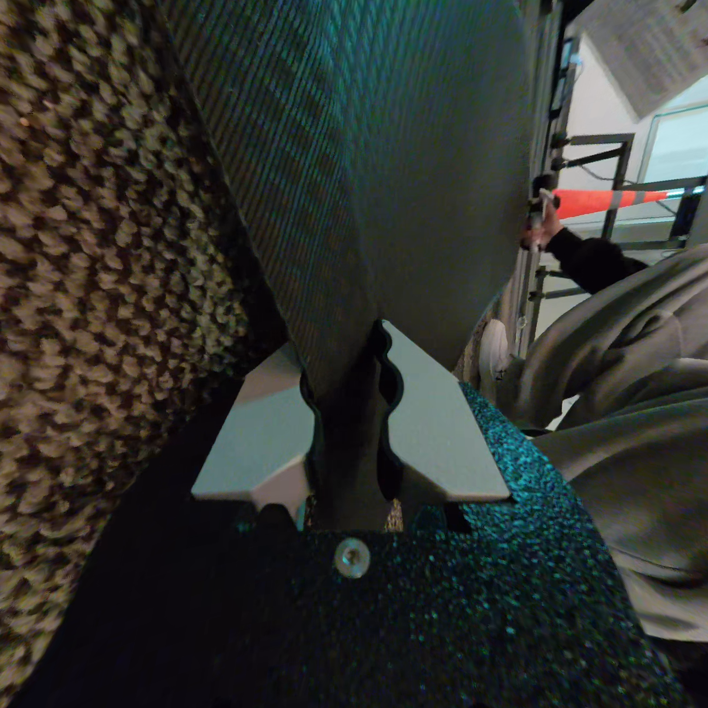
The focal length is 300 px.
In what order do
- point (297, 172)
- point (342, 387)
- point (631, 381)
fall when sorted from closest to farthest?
point (297, 172) → point (342, 387) → point (631, 381)

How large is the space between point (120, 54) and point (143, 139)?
0.064 ft

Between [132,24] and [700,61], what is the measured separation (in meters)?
1.030

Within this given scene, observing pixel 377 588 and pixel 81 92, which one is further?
pixel 81 92

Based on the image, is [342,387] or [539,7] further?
[539,7]

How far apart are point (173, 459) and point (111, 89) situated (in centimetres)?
10.1

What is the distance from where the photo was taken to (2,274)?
68 millimetres

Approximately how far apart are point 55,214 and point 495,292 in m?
0.564

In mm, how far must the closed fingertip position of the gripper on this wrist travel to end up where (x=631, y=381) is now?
555

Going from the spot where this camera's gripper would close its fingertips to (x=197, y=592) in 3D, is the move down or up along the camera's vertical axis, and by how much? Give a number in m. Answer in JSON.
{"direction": "down", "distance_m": 0.051}

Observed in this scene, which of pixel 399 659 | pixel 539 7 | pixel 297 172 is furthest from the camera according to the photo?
pixel 539 7

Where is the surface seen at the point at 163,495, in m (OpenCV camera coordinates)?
(-0.040, 0.030, 0.063)

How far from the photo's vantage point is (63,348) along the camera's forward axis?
7.9 centimetres

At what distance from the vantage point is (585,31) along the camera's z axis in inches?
26.78

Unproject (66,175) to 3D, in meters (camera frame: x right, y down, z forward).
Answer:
(-0.073, -0.046, 0.076)

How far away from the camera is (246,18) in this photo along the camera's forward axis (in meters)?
0.079

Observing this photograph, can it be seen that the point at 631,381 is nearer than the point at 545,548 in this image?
No

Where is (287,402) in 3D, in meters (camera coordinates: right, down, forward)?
(-0.020, 0.014, 0.087)

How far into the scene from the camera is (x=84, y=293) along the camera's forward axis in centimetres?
8.2

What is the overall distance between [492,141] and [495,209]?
93 mm

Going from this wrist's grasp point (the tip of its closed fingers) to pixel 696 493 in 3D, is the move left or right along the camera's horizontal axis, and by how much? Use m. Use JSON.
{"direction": "right", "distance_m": 0.297}

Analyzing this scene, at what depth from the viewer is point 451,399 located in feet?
0.289

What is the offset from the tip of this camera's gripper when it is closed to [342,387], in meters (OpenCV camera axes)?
(-0.005, 0.029, -0.026)

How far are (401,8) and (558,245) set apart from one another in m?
0.659

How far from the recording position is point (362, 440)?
6.43 inches

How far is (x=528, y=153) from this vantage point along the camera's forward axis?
58.1 centimetres

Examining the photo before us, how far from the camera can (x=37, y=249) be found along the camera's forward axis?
0.240ft
